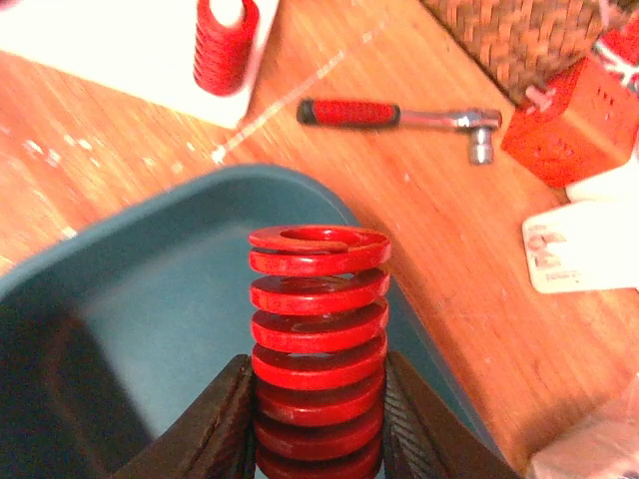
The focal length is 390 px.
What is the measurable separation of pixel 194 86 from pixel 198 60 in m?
0.022

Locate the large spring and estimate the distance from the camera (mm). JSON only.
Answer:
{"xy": [319, 319], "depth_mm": 74}

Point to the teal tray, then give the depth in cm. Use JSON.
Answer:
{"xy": [140, 299], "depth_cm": 19.8}

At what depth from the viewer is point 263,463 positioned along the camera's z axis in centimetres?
8.0

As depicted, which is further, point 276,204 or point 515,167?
point 515,167

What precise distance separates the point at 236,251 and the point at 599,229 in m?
0.221

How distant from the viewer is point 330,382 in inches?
2.76

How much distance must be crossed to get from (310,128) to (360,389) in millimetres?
205

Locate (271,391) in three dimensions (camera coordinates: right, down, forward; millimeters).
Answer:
(-9, 30, 75)

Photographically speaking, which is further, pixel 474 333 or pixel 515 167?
pixel 515 167

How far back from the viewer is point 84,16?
206mm

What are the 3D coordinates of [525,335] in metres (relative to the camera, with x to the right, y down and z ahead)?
(0.149, 0.070, 0.273)

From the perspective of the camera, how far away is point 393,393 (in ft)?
0.246

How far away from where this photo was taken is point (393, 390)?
0.075 metres

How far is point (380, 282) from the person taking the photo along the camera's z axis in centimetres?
7.6

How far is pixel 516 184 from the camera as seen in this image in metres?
0.299

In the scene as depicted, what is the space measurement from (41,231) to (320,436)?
7.41 inches

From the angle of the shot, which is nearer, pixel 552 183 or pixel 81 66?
pixel 81 66

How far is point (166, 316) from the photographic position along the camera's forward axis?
200 millimetres
